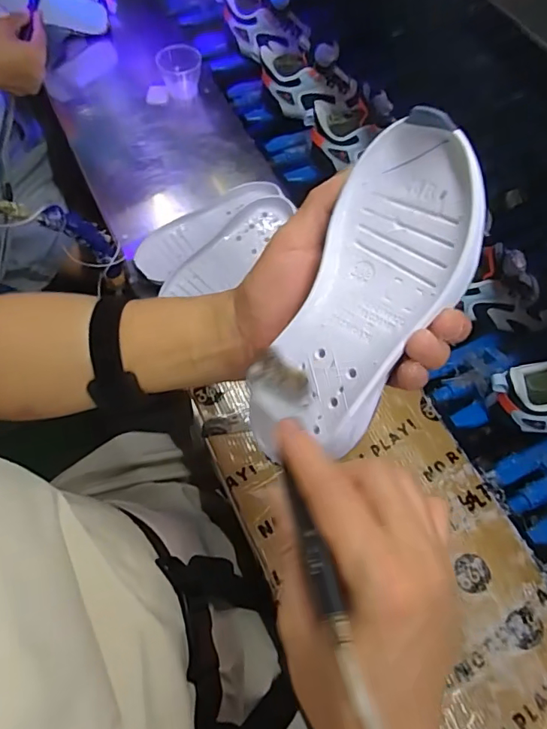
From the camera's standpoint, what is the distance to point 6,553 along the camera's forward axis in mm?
220

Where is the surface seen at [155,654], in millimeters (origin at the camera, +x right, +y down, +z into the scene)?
(-69, 169, 283)

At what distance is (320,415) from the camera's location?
0.28 m

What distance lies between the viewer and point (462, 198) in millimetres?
246

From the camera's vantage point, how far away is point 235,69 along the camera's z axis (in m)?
0.78

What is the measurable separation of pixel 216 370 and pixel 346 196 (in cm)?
14.0

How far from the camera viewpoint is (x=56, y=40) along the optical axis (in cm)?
74.4

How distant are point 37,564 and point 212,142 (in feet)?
2.00

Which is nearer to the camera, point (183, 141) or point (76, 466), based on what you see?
point (76, 466)

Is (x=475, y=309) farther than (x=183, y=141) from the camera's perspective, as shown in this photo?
No

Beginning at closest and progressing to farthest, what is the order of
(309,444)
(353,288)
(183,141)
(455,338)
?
(309,444), (455,338), (353,288), (183,141)

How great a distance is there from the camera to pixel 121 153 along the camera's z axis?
0.68 m

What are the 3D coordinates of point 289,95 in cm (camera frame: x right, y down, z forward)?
(2.3, -39.0, 70.2)

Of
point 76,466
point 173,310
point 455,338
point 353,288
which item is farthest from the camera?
point 76,466

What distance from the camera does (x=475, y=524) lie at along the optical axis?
458 millimetres

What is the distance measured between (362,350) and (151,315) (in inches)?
5.81

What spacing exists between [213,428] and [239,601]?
0.16 meters

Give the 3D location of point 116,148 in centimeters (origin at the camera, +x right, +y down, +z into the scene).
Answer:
(-22.3, -30.6, 68.7)

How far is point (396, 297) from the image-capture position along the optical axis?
269mm

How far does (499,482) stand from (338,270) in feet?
1.14

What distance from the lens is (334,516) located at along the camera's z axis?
207 millimetres

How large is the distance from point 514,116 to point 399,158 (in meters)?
0.64

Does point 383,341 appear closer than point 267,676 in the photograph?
Yes
